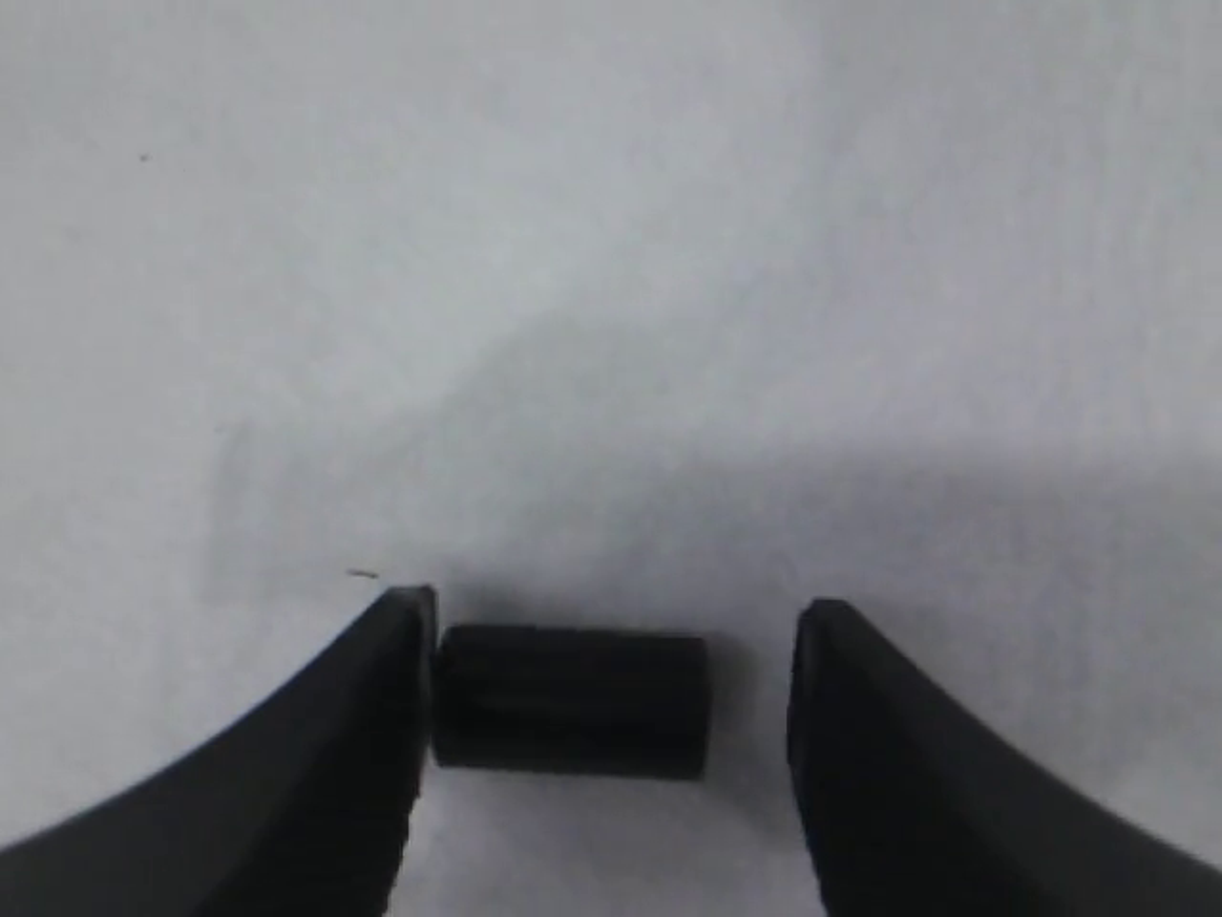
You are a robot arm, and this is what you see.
**Question:** Ignore everything else; how wide is the short black cylindrical sleeve at pixel (571,703)? Reply in plain English.
**Answer:** Probably around 1.7 centimeters.

**Question:** The short black cylindrical sleeve at pixel (571,703) length? Reply in plain English.
**Answer:** 3.3 centimeters end to end.

**Question:** How far is the short black cylindrical sleeve at pixel (571,703) from me, looking through this camera? Reply in plain English.
**Answer:** It's about 11.0 centimeters away.

